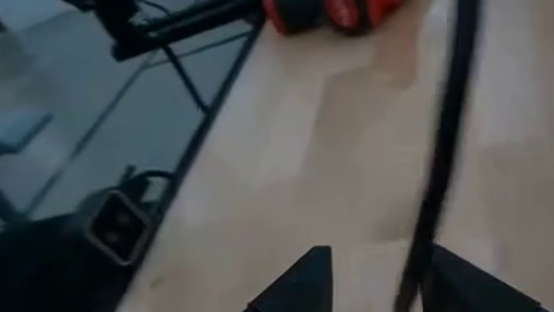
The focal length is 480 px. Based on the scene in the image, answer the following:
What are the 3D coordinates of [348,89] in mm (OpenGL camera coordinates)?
(62, 57, -412)

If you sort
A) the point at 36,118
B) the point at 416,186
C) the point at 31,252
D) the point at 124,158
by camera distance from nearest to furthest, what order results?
1. the point at 416,186
2. the point at 31,252
3. the point at 36,118
4. the point at 124,158

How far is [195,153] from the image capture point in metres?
0.45

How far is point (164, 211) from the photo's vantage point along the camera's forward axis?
39.6 centimetres

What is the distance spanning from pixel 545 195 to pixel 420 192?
71 millimetres

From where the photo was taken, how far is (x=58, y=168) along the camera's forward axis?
2442 mm

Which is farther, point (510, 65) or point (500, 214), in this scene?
point (510, 65)

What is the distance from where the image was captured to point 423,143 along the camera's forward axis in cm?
31.5

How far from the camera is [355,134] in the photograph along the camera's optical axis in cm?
35.8

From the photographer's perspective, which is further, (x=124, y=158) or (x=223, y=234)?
(x=124, y=158)

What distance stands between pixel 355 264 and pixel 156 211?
19.0 centimetres

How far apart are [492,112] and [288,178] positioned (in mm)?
150

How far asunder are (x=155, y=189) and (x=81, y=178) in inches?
77.25

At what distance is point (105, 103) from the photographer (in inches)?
107.57

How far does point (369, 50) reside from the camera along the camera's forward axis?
44.8 cm

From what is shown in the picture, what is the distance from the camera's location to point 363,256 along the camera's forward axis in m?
0.27

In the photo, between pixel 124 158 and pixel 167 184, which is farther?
pixel 124 158

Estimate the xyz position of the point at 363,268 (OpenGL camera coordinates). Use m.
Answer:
(0.048, -0.062, -0.259)

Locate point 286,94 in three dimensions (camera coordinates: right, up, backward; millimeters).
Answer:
(10, 56, -454)

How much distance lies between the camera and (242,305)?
0.28 meters

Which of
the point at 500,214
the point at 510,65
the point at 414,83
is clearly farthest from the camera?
the point at 414,83

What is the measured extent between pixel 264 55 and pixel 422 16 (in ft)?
0.59

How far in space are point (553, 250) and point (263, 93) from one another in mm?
320
